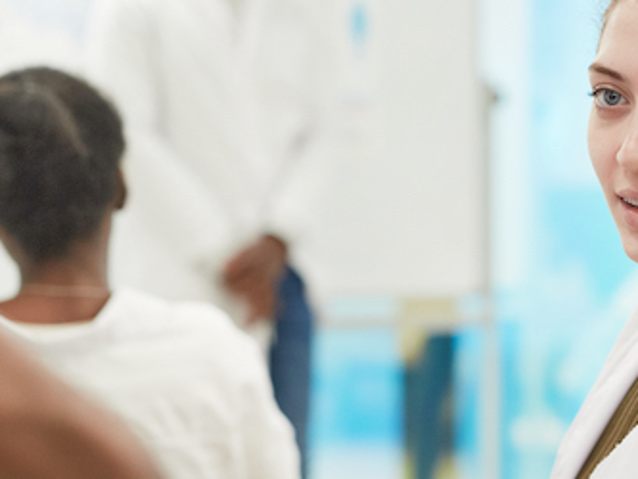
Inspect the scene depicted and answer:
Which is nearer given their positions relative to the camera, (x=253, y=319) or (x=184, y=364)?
(x=184, y=364)

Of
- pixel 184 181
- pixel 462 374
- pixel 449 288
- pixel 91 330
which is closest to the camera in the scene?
pixel 91 330

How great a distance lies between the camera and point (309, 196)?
2.84 metres

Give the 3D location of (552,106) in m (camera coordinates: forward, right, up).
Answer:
(4.60, 0.90, 0.51)

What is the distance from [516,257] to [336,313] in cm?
93

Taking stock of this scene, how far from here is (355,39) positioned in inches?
149

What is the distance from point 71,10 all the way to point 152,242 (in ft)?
3.90

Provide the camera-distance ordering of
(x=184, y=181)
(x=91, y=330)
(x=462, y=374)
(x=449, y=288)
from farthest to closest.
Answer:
(x=462, y=374) > (x=449, y=288) > (x=184, y=181) > (x=91, y=330)

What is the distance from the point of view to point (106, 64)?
2620mm

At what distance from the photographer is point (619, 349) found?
4.54 feet

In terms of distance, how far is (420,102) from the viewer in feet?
12.5

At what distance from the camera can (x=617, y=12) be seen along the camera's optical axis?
1.17 m

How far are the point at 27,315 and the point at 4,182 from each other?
7.3 inches

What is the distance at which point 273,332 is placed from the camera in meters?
2.67

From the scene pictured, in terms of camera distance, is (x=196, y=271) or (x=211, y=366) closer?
(x=211, y=366)

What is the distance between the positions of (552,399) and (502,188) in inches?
33.3

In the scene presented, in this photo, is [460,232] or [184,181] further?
[460,232]

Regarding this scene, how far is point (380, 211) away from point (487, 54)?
1.10m

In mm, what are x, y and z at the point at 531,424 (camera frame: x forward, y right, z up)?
(4656, 825, -719)

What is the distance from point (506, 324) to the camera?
15.3ft

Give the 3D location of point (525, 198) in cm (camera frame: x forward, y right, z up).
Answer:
(466, 80, 16)

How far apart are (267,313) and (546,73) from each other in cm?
233

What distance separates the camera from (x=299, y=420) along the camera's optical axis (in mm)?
2658
